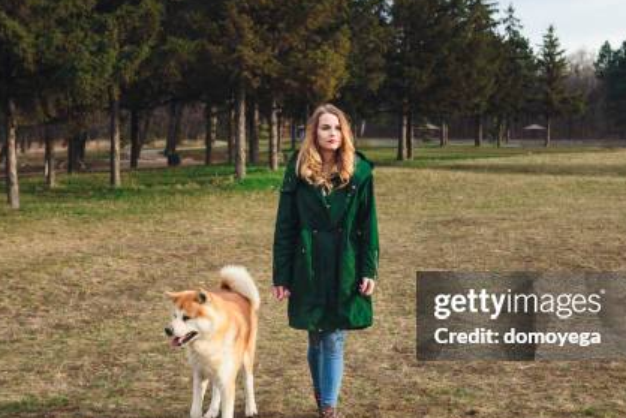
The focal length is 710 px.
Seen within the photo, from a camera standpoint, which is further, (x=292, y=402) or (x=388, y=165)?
(x=388, y=165)

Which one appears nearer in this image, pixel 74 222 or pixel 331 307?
pixel 331 307

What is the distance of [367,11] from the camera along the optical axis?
123ft

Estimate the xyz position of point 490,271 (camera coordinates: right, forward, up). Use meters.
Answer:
(2.72, 10.78, -0.96)

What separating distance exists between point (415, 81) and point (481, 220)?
75.0 ft

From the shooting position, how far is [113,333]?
8.17m

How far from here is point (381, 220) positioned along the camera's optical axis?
17.3 meters

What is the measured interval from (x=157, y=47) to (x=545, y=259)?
1788 centimetres

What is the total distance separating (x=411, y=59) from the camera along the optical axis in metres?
38.6

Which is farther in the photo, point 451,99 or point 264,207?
point 451,99

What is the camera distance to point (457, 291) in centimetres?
1000

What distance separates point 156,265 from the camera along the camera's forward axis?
1194 cm

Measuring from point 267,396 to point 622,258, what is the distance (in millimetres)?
7685

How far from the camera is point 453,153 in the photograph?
48.8m

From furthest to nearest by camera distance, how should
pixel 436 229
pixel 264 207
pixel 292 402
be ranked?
1. pixel 264 207
2. pixel 436 229
3. pixel 292 402

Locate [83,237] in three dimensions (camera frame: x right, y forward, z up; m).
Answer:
(-4.82, 15.04, -0.60)

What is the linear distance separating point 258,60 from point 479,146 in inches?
1729

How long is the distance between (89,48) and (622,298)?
15.8m

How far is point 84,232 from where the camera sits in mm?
15715

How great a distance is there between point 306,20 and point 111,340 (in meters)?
20.8

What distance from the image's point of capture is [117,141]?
86.4 ft

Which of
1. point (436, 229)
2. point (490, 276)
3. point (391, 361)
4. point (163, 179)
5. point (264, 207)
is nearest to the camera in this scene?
point (391, 361)

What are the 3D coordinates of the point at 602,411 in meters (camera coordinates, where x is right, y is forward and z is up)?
(2.31, 5.59, -1.61)
